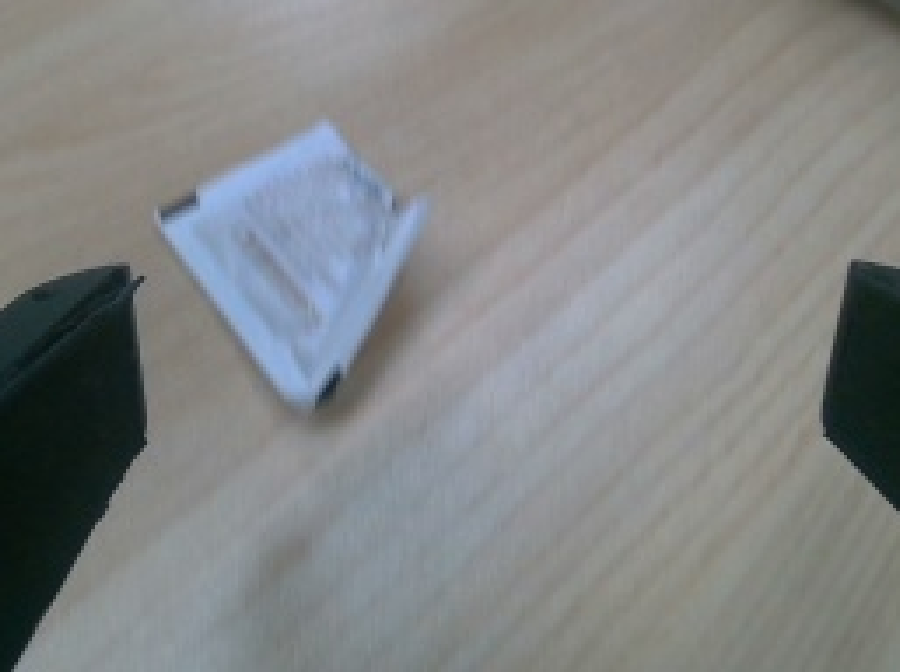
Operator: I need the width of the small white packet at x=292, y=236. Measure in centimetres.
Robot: 4.7 centimeters.
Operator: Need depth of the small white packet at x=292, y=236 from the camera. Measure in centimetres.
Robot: 17.2 centimeters.
